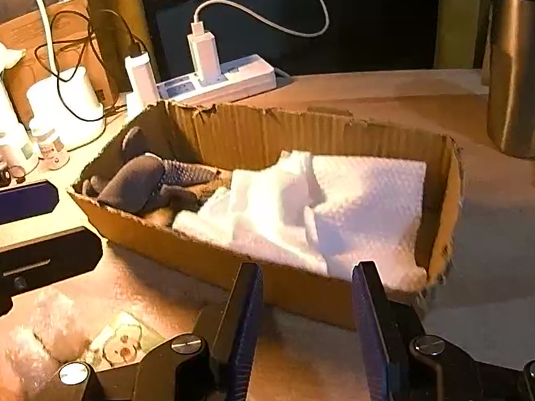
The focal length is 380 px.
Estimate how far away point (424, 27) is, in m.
0.936
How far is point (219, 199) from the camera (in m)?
0.259
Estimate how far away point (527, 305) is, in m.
0.207
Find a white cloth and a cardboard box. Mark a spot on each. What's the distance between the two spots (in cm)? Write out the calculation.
White cloth: pixel (323, 215), depth ≈ 23.2 cm
Cardboard box: pixel (230, 137), depth ≈ 31.9 cm
Difference across the image ≈ 9.3 cm
Depth difference = 31.9 − 23.2 = 8.7 cm
Distance = √(difference across the image² + depth difference²) = √(9.3² + 8.7²) = 12.7 cm
